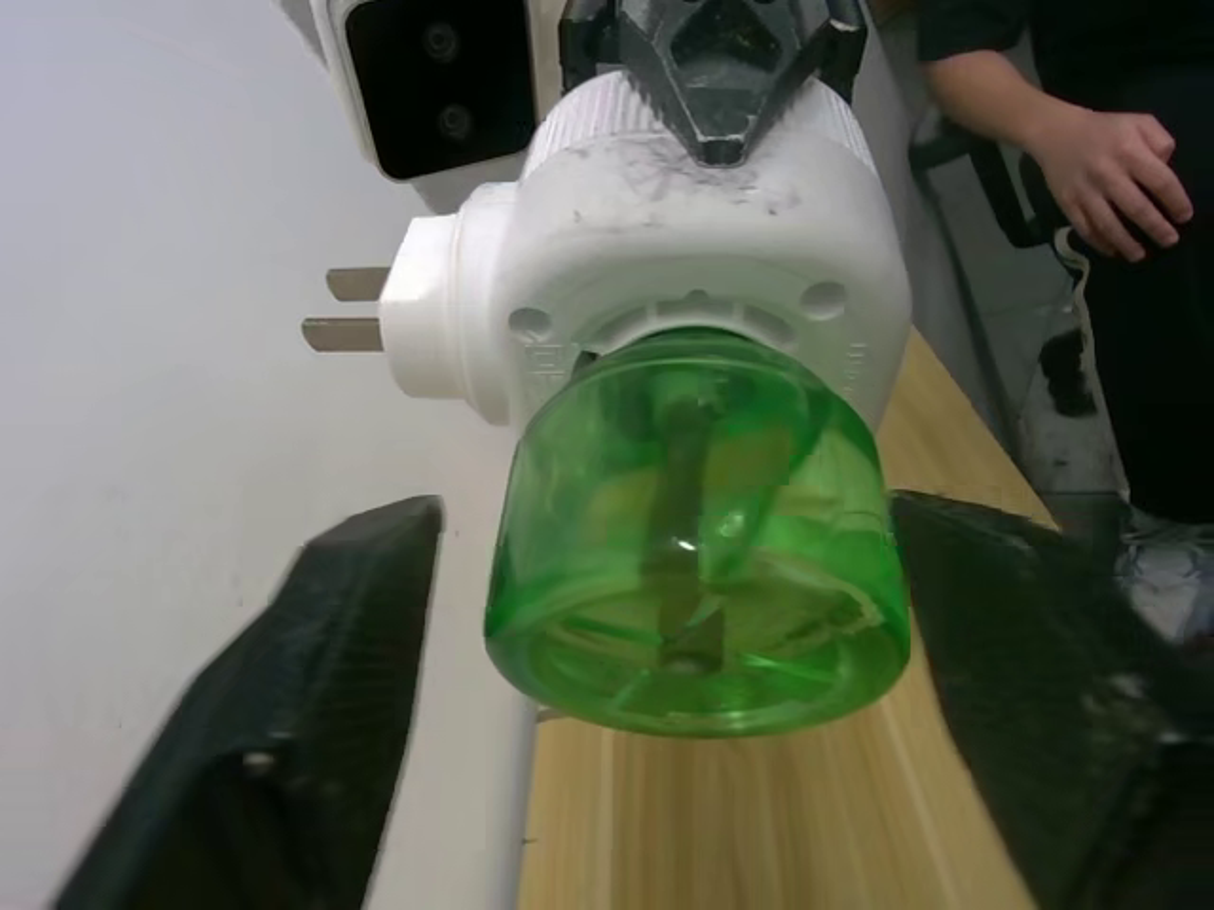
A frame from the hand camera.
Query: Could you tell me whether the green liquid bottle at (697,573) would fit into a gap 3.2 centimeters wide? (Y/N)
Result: N
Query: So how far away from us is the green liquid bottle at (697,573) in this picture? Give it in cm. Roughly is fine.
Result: The depth is 8 centimeters.
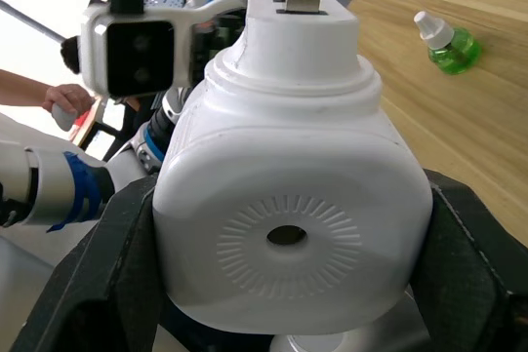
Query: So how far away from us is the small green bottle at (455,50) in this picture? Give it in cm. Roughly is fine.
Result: The depth is 39 centimeters.
